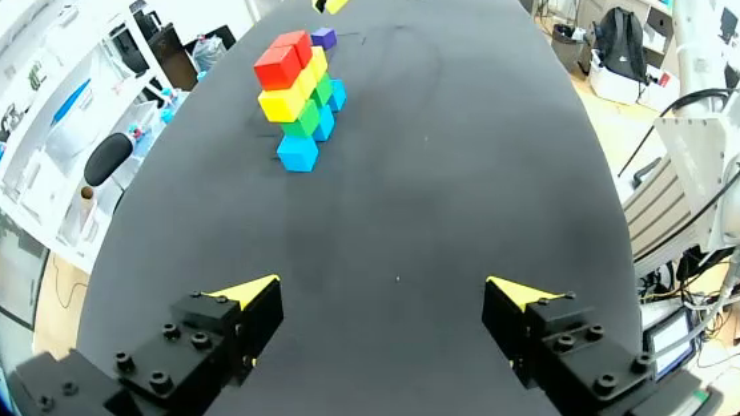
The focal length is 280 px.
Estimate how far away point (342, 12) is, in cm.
55.8
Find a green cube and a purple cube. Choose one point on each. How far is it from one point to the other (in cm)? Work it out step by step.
Green cube: at (305, 125), depth ≈ 26.9 cm
Purple cube: at (325, 36), depth ≈ 42.9 cm
Difference in the image plane ≈ 19.2 cm
Depth difference = 42.9 − 26.9 = 16.0 cm
Distance = √(difference in the image plane² + depth difference²) = √(19.2² + 16.0²) = 25.0 cm
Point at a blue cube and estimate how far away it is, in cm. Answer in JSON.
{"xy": [296, 152], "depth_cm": 27.1}
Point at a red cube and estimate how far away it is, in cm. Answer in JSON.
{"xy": [278, 67], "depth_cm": 21.7}
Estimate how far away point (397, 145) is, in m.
0.300
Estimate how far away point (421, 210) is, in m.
0.252
